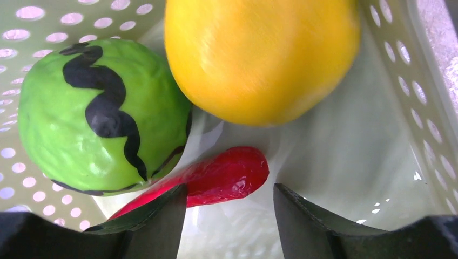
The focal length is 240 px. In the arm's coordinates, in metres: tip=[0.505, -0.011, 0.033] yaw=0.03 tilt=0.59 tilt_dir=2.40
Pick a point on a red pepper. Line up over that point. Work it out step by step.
Red pepper: at (224, 177)
Going straight down, the gripper lands at: (229, 190)
Gap right in the image: about 0.002 m
Gap up in the image: about 0.016 m
Image right, in the arm's axes = (cos(yaw), sin(yaw)) = (cos(0.03), sin(0.03)) = (1.000, 0.030)
Image up, in the arm's axes = (-sin(yaw), cos(yaw)) = (-0.030, 1.000)
Move = gap right * image right + gap up * image up = 0.002 * (1.000, 0.030) + 0.016 * (-0.030, 1.000) = (0.002, 0.016) m
Goal = tip + move = (0.505, -0.011) + (0.002, 0.016) = (0.507, 0.005) m
Distance to move = sqrt(0.002^2 + 0.016^2) = 0.016 m
Lined up to begin with (within 0.02 m)? 0.016 < 0.02, so yes
